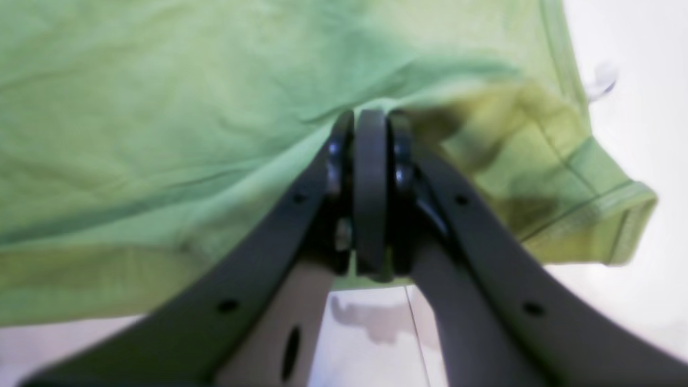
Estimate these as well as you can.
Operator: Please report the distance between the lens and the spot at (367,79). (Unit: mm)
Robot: Roughly 196mm.
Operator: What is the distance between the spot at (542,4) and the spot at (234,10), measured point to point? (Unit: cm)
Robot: approx 16.6cm
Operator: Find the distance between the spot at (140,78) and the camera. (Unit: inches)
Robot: I'd estimate 9.5in.
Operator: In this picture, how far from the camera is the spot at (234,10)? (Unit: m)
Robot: The camera is 0.219m from the spot at (234,10).
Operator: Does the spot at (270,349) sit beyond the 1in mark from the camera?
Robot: yes
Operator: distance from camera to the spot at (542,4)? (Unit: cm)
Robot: 16.2cm.
